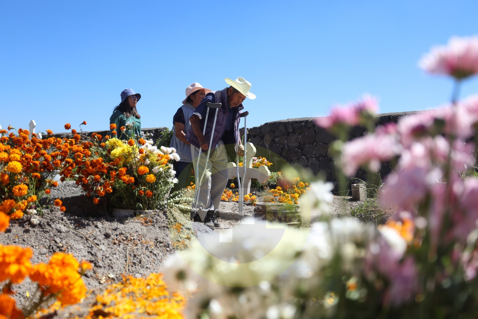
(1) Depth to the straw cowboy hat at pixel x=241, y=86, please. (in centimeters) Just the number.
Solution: 467.0
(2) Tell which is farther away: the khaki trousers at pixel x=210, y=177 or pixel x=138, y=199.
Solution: khaki trousers at pixel x=210, y=177
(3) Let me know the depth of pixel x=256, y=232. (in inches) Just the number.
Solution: 79.9
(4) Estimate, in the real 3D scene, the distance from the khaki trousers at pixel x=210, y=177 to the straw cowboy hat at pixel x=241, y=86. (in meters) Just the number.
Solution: 0.992
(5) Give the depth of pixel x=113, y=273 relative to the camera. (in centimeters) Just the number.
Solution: 320.2
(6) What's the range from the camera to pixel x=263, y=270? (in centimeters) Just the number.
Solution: 196.5
